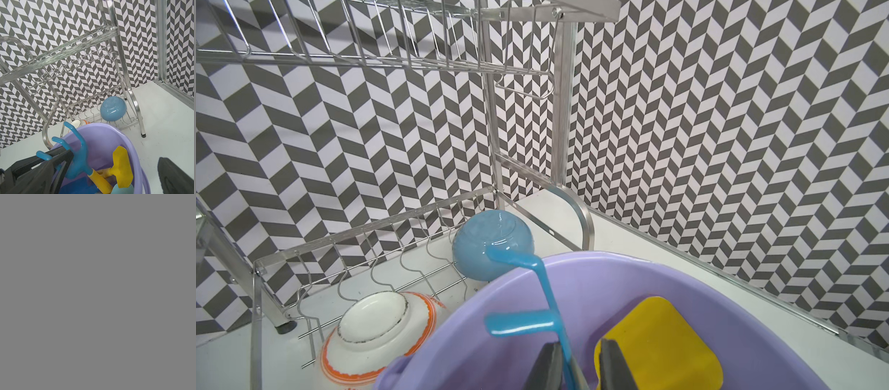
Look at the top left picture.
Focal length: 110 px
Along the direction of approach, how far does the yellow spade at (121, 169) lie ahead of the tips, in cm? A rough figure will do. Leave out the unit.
6
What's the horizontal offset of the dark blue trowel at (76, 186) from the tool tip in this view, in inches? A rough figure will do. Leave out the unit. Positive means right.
-2
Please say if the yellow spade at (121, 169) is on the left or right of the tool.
right
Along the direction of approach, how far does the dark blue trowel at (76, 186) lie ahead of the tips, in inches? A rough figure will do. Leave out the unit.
3
